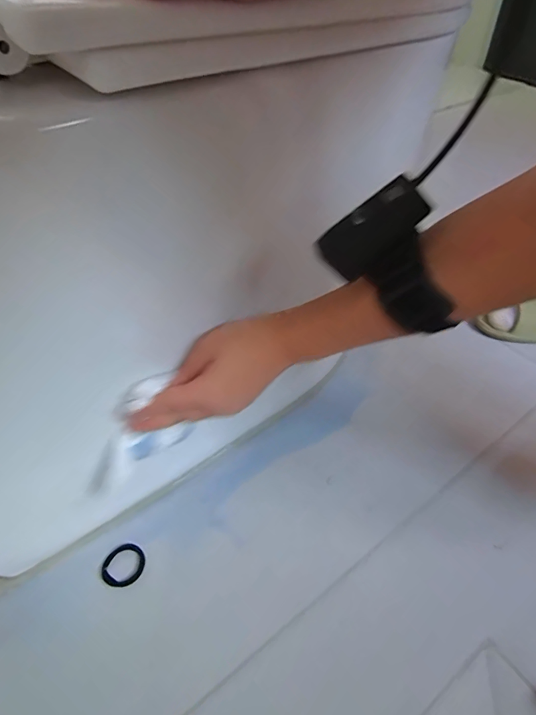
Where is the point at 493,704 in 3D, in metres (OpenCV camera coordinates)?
(0.180, 0.276, 0.345)

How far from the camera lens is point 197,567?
422 millimetres

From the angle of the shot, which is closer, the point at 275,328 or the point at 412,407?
the point at 275,328

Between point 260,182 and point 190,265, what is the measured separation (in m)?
0.08

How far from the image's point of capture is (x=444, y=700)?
351mm

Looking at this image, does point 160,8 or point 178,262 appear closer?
point 160,8

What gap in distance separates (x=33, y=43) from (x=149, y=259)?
0.14 m

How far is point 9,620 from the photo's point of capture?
1.280ft

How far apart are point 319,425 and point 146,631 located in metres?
0.28

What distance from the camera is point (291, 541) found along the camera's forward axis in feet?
1.45

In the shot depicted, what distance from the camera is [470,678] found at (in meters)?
0.36

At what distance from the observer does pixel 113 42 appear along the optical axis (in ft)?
0.64

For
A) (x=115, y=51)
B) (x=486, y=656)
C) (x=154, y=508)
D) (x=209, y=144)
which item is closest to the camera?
(x=115, y=51)

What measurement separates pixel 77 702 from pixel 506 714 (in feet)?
1.12

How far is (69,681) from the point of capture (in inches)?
14.17

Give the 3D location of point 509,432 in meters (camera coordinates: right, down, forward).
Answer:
(0.296, 0.092, 0.533)

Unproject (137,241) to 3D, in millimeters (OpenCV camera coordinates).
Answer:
(-89, -80, 298)

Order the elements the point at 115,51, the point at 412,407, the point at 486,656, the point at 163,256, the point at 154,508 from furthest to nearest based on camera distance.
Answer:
the point at 412,407 → the point at 154,508 → the point at 486,656 → the point at 163,256 → the point at 115,51

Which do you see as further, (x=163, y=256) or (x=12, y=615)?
(x=12, y=615)

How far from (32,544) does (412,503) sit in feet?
1.25

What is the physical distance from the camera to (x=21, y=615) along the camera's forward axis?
1.291 feet

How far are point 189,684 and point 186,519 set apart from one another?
0.14 metres

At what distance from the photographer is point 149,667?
36.6 cm
